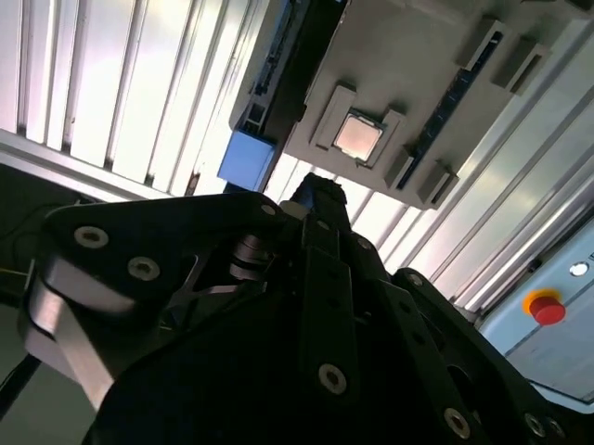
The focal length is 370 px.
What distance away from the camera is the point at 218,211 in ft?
0.33

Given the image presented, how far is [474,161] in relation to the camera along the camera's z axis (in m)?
0.34

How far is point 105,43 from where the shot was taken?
0.30 m

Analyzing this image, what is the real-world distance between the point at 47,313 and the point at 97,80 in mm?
302

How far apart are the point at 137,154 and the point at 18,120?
10.9cm

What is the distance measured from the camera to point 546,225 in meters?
0.37

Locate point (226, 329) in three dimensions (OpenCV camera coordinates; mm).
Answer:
(-14, 22, 73)

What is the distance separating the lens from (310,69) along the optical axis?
0.16 metres

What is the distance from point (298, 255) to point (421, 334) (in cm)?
3.7

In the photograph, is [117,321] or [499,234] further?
[499,234]

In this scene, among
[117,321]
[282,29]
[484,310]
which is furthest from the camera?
[484,310]

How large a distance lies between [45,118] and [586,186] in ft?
1.67

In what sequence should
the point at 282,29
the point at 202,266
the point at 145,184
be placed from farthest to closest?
the point at 145,184 > the point at 282,29 > the point at 202,266

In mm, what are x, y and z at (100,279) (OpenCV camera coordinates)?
(-35, 11, 66)

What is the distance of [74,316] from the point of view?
6.8cm

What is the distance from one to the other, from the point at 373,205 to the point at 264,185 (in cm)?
20.7

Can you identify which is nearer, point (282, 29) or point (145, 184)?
point (282, 29)

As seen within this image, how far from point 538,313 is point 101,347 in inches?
16.36

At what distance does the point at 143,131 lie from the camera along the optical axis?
33.5 cm

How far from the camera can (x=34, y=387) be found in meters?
1.13

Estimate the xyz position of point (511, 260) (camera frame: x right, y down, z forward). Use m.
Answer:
(0.235, 0.043, 0.396)

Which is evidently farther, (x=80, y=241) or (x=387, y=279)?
(x=387, y=279)

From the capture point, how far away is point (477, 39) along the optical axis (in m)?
0.27
